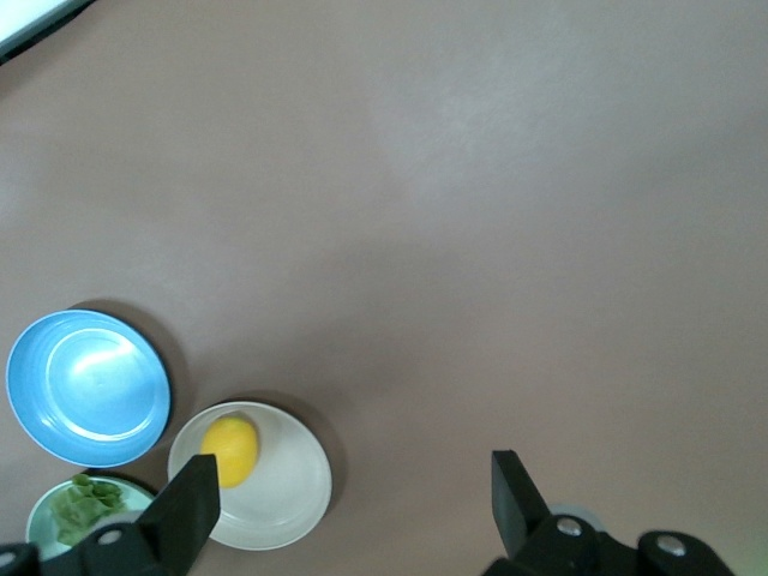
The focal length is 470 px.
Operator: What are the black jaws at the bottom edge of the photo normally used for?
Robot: Gripping and picking up objects
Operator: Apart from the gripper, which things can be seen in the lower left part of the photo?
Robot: Blue dish, white dish, lemon, small dish with leafy greens
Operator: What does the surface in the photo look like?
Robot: Smooth, plain greyish-beige
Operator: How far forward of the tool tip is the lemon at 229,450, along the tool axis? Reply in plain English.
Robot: The approach depth from the fingertips to the lemon at 229,450 is about 33.0 cm.
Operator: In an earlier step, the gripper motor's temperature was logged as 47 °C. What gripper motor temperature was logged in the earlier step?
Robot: The gripper motor's temperature was logged as 47 °C.
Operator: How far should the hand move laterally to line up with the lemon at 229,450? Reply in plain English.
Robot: Compared with the fingertips, the lemon at 229,450 sits off to the side by 15.9 cm left.
